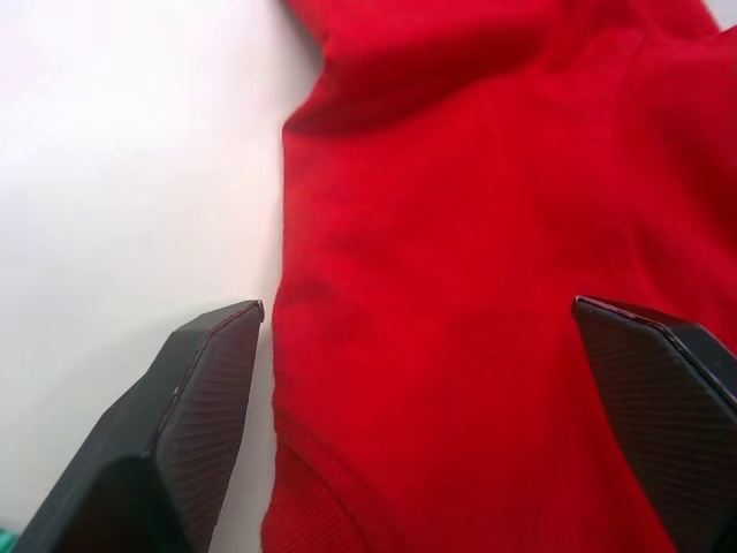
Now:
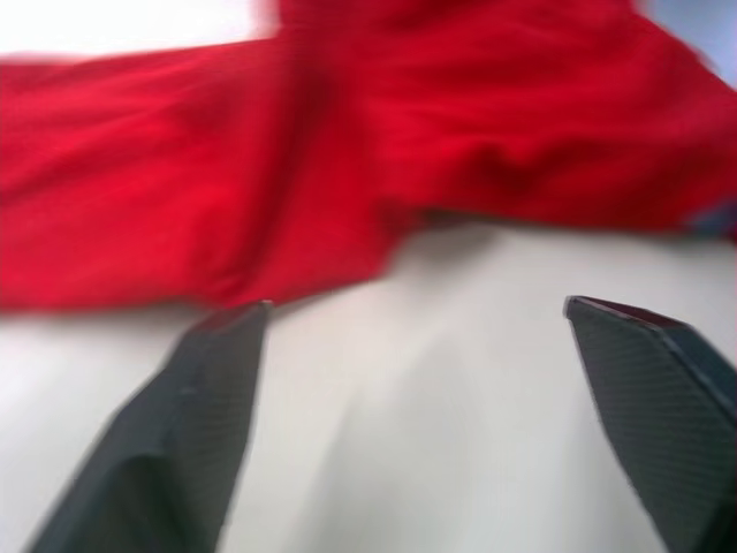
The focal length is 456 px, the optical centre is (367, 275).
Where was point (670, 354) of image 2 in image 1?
on the gripper
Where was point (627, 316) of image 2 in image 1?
on the gripper
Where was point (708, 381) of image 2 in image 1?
on the gripper
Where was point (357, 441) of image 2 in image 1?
hidden
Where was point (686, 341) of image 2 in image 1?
on the gripper
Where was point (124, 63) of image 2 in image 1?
out of view
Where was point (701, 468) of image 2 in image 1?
on the gripper
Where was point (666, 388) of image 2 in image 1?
on the gripper
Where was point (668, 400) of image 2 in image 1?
on the gripper
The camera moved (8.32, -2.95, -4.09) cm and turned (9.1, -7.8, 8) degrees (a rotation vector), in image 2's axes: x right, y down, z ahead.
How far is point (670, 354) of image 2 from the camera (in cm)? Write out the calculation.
Same point in image 1: it moves with the camera, so can't triangulate
Depth ~ 6.6 cm
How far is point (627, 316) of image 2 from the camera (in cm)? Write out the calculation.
Same point in image 1: it moves with the camera, so can't triangulate
Depth ~ 7.9 cm
